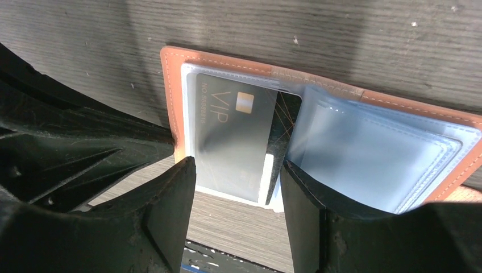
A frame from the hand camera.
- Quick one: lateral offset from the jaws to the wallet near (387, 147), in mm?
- 74 millimetres right
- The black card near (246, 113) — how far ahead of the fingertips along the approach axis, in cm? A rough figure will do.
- 1 centimetre
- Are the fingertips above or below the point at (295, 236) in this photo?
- above
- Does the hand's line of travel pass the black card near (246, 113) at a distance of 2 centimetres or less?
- no
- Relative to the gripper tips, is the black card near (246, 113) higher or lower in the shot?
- higher
